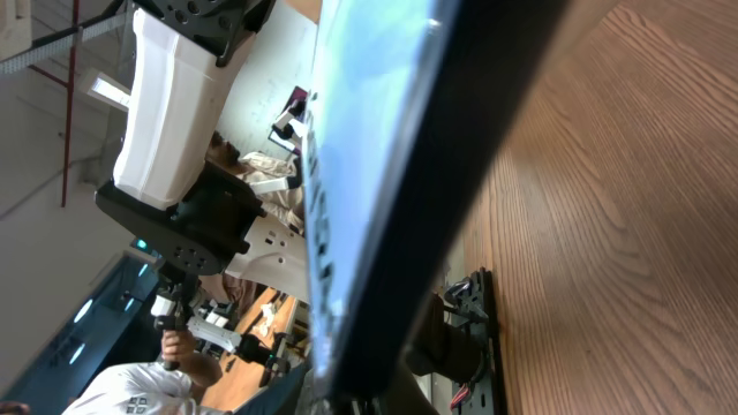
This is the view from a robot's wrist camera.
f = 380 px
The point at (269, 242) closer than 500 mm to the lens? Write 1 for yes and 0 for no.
1

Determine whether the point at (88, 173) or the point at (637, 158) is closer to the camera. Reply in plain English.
That's the point at (637, 158).

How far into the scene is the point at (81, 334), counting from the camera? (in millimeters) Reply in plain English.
Estimated at 3681 mm.

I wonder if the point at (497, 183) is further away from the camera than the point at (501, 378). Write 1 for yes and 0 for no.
1

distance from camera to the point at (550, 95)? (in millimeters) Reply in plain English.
That's 717 mm.

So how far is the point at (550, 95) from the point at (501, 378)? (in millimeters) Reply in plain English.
My estimate is 530 mm.

